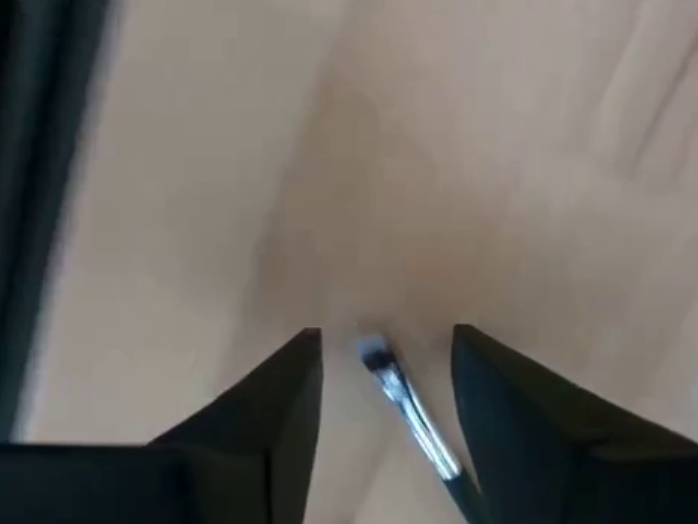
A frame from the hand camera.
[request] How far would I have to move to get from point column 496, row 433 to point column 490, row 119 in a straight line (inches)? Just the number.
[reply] 2.5
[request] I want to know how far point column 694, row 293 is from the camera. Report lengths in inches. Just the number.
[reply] 4.3
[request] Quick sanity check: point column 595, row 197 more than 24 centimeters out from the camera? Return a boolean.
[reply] False
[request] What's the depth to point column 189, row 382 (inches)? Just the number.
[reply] 4.9
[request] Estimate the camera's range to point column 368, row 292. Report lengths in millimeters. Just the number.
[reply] 115
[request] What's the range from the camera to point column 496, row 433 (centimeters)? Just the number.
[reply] 8.2
